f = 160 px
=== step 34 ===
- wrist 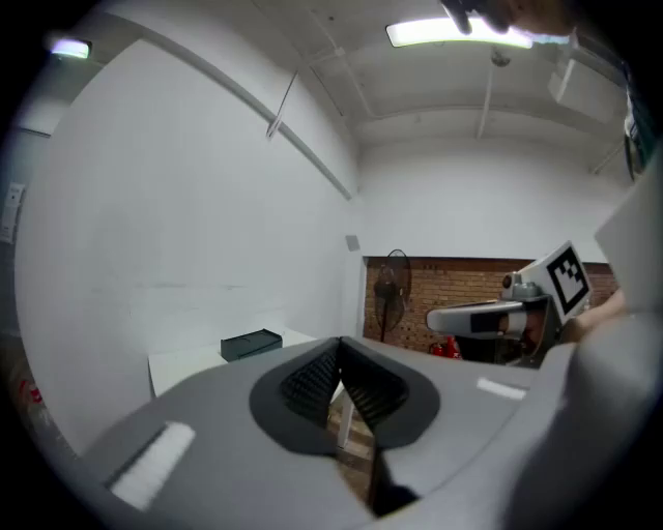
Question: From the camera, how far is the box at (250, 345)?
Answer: ~57 cm.

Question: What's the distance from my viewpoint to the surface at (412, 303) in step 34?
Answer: ~176 cm.

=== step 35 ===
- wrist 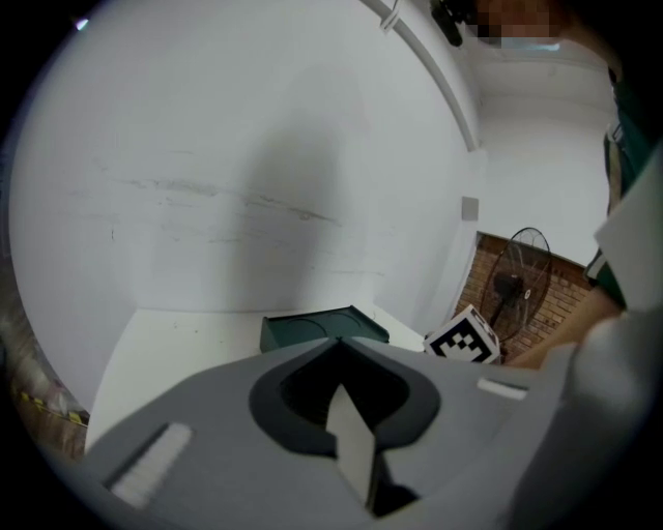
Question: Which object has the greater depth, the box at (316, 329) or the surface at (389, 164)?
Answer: The surface at (389, 164).

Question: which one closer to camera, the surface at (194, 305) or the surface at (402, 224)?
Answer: The surface at (194, 305).

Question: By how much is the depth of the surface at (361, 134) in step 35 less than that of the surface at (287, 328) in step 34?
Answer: 61 cm.

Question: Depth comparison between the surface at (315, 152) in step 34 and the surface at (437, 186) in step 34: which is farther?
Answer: The surface at (437, 186) in step 34.

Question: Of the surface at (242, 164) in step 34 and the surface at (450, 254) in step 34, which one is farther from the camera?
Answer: The surface at (450, 254) in step 34.

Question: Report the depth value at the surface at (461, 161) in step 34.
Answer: ~143 cm.

